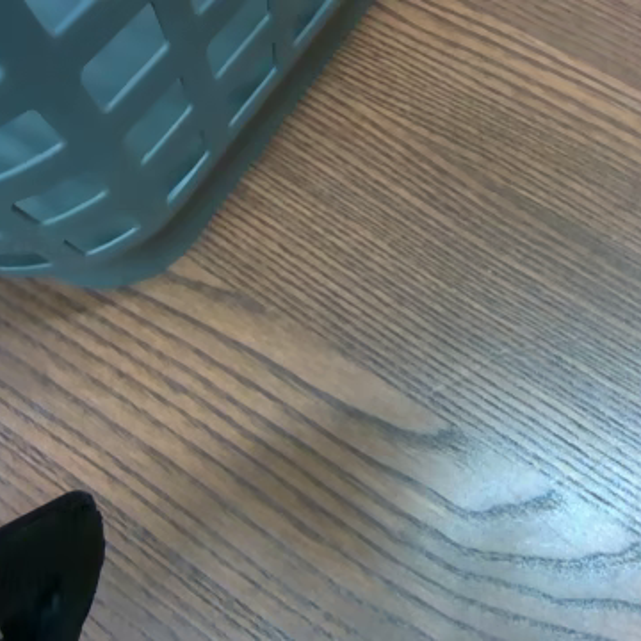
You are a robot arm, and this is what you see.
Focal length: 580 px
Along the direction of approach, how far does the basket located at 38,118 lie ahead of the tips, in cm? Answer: 5.4 centimetres
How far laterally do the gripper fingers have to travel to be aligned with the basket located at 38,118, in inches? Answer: 2.9 inches to the left
